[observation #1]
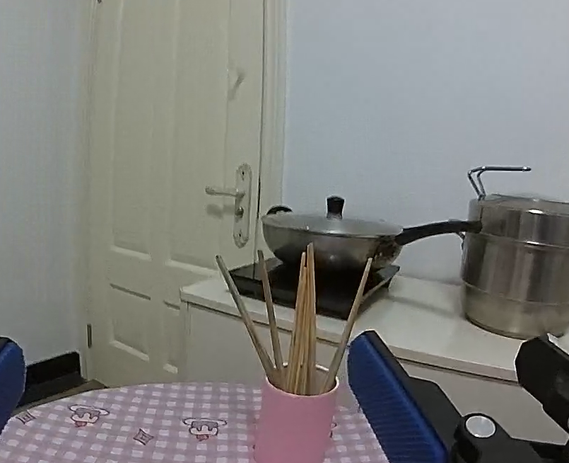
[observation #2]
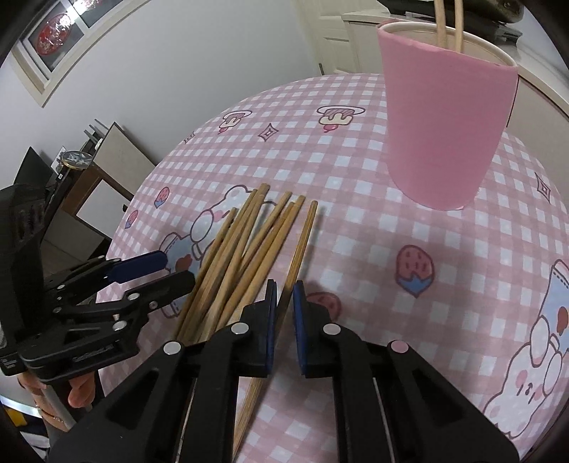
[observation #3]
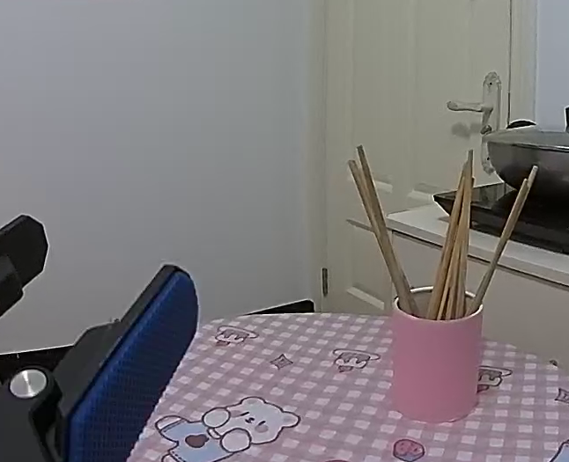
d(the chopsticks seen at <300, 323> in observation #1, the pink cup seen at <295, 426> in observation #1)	0.12 metres
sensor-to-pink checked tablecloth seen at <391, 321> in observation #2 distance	0.11 metres
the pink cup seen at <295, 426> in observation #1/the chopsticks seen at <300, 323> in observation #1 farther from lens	The chopsticks
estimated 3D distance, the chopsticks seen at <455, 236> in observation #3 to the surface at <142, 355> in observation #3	0.45 metres
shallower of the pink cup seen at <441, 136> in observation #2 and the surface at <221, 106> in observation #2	The pink cup seen at <441, 136> in observation #2
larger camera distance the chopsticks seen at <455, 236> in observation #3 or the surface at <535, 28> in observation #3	The surface at <535, 28> in observation #3
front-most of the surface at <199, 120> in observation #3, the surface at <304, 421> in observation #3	The surface at <304, 421> in observation #3
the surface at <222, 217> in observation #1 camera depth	1.38 metres
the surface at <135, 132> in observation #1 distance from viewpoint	1.53 metres
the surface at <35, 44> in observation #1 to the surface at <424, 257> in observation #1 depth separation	0.34 metres
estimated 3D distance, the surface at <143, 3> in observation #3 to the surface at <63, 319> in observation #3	1.08 metres
